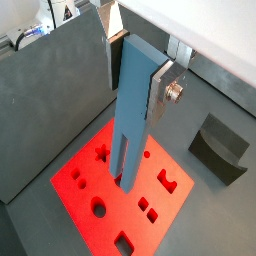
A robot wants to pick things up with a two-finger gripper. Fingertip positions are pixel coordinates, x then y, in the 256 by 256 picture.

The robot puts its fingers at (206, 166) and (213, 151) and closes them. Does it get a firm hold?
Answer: Yes

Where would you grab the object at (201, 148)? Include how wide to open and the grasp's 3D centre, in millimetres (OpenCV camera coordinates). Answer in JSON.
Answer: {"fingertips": [[188, 142], [209, 140]], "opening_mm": 58, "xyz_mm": [193, 25, 406]}

